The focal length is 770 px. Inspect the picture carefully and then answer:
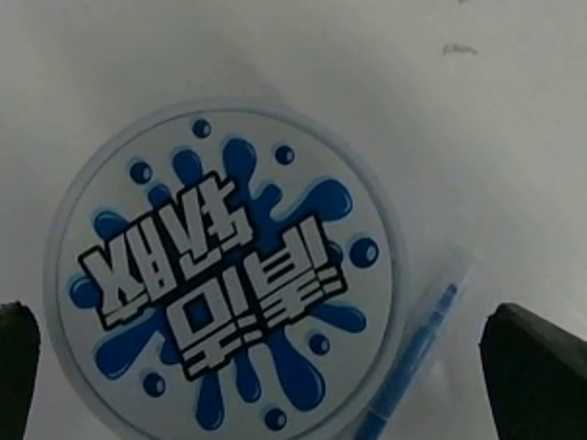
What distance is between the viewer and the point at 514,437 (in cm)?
13.3

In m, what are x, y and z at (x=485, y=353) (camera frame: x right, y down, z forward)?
(0.037, 0.026, 0.151)

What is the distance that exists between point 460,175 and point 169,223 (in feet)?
0.299

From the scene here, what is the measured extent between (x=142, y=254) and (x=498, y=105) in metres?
0.108

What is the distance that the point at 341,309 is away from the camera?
12.8 cm

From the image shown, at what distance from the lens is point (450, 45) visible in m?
0.199

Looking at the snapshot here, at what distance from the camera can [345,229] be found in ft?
0.424

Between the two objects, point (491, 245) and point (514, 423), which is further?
point (491, 245)

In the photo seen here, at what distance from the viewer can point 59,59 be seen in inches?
8.19

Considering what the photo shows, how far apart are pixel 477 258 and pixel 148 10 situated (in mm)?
110

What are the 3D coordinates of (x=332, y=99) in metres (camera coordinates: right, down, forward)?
(0.010, -0.032, 0.201)

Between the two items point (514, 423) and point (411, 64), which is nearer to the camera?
point (514, 423)

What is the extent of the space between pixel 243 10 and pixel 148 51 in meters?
0.028

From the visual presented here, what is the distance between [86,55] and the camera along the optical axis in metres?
0.208

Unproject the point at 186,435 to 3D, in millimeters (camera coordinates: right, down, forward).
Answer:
(-18, 36, 129)

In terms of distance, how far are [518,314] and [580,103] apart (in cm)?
8.1

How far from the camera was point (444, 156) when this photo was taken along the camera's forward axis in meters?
0.197

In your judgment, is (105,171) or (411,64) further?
(411,64)

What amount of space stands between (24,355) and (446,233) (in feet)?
0.350

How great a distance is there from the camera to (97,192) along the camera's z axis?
0.440 feet

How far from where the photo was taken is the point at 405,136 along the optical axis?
0.198m
